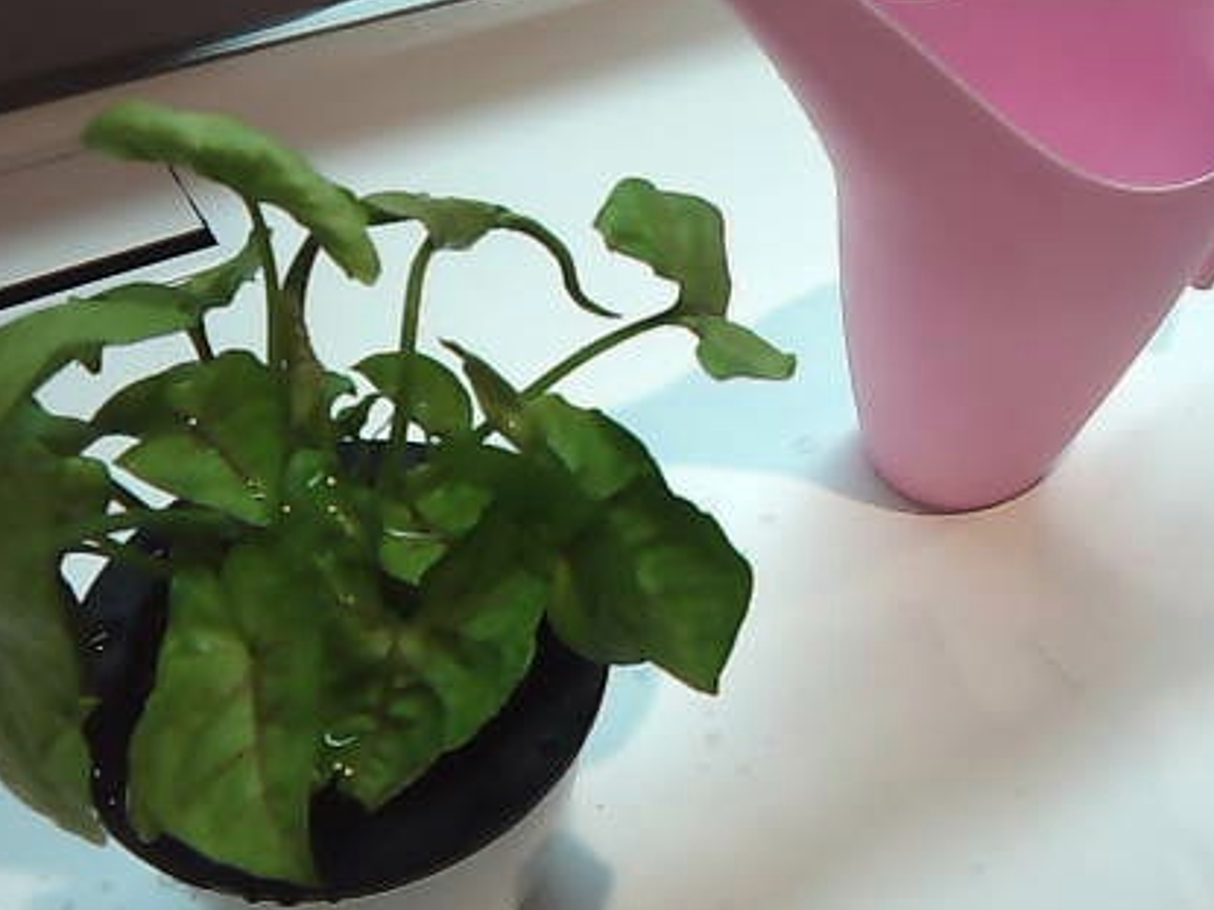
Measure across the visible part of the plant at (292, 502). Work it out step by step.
Real size: about 12.7 cm
Endpoints: (237, 863), (341, 189)
Size in pixels = sqrt((341 - 237)^2 + (863 - 189)^2) = 682 px
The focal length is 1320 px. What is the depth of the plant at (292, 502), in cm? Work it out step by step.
Distance from the camera = focal length * real size / size in pixels = 1320 * 12.7 / 682 = 24.6 cm
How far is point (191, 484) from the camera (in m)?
0.259
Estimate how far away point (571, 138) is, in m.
0.695
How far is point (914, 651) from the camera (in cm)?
50.8
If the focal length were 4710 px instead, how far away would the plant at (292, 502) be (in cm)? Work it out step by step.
Distance from the camera = focal length * real size / size in pixels = 4710 * 12.7 / 682 = 87.7 cm
